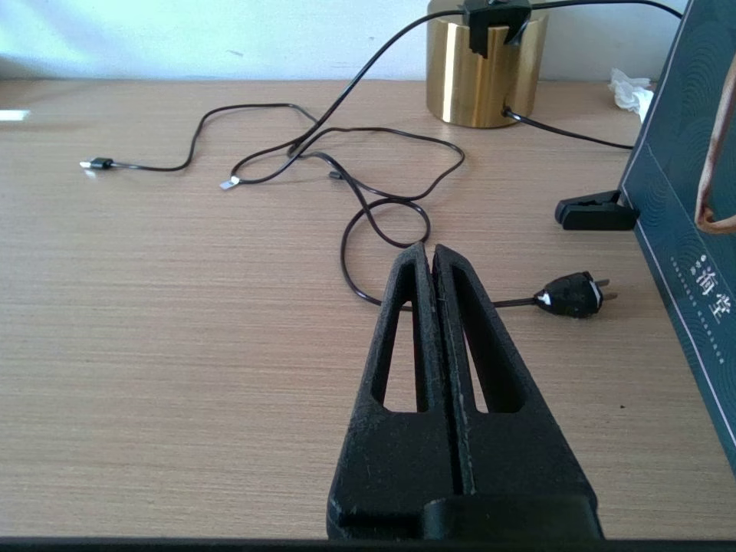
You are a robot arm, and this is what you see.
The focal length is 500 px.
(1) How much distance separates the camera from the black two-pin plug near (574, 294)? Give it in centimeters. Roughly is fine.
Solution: 33 centimeters.
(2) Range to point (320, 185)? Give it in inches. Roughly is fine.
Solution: The camera is 18 inches from point (320, 185).
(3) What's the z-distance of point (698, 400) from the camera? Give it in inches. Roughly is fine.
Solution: The depth is 12 inches.
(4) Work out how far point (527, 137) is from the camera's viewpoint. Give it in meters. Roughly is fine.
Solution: Looks like 0.50 meters.
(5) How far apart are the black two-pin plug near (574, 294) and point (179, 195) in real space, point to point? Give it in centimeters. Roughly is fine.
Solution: Straight line: 35 centimeters.
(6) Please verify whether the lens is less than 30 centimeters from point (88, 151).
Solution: No.
